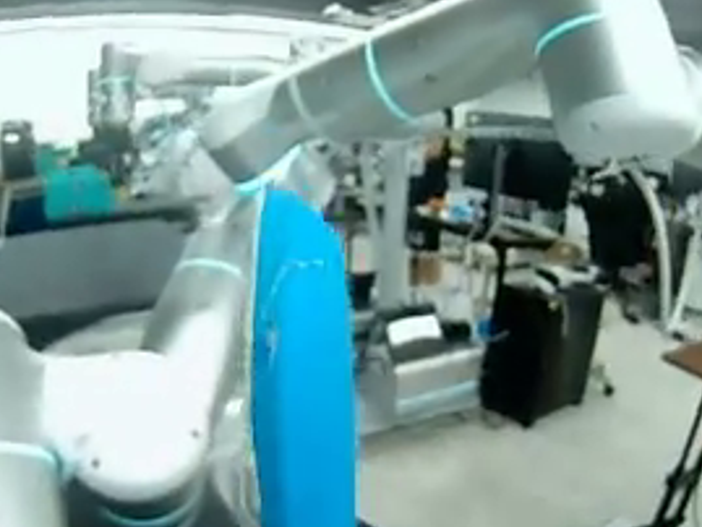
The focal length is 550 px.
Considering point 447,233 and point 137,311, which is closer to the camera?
point 137,311

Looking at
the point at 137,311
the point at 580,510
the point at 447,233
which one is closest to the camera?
the point at 137,311

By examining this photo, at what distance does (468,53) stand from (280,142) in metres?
0.242

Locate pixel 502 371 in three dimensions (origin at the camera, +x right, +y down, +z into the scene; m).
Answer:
(0.628, 0.435, 2.188)

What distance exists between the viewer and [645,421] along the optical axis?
2.289 metres

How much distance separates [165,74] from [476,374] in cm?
166.7

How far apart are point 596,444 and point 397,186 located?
135.1cm

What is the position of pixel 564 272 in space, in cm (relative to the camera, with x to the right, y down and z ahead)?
(91.4, 2.2, 224.0)

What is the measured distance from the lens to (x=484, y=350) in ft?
7.233

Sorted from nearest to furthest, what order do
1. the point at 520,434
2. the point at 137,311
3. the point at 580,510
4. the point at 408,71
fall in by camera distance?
the point at 408,71, the point at 137,311, the point at 580,510, the point at 520,434

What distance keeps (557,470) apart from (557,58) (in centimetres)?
186.5

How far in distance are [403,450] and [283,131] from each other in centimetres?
164.6

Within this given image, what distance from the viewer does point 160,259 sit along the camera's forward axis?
1.644 m

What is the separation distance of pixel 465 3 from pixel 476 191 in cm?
191.7

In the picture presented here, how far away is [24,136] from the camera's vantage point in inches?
170.91

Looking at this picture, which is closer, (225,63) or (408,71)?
(408,71)

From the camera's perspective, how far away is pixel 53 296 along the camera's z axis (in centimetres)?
121.4

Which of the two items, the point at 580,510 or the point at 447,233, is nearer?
the point at 580,510

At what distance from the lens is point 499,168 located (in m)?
2.104

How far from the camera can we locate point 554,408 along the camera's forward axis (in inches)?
90.08

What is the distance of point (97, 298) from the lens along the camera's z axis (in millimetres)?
1221

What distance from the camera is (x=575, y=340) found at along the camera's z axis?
223.0 centimetres

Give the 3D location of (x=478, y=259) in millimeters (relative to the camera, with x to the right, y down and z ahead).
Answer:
(581, -24, 2470)
